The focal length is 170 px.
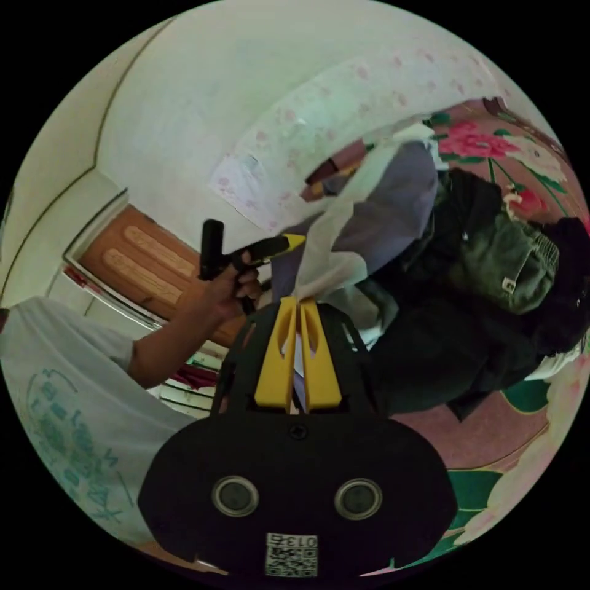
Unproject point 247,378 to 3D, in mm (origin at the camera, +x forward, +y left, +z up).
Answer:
(67, 21, -32)

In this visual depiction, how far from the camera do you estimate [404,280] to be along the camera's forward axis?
0.24 metres

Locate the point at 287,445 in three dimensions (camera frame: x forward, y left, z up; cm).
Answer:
(4.2, 0.3, -4.3)

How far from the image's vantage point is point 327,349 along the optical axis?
8.0 centimetres

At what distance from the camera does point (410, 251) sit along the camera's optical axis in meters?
0.23

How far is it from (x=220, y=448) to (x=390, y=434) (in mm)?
54

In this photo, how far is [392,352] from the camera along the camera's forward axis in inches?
9.09

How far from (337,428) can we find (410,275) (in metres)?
0.26

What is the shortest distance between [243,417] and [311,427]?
0.073ft

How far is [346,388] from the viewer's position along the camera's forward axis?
2.52 inches

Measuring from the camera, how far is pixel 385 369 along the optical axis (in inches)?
9.18

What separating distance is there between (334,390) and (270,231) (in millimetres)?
1413

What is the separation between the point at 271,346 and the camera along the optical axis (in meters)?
0.08

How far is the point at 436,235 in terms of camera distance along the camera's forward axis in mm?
223

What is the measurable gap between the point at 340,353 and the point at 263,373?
1.43 inches

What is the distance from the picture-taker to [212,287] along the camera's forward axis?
0.941 ft

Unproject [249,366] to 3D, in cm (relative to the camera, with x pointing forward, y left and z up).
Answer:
(7.2, 2.1, -2.9)

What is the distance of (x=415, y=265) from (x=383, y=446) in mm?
268
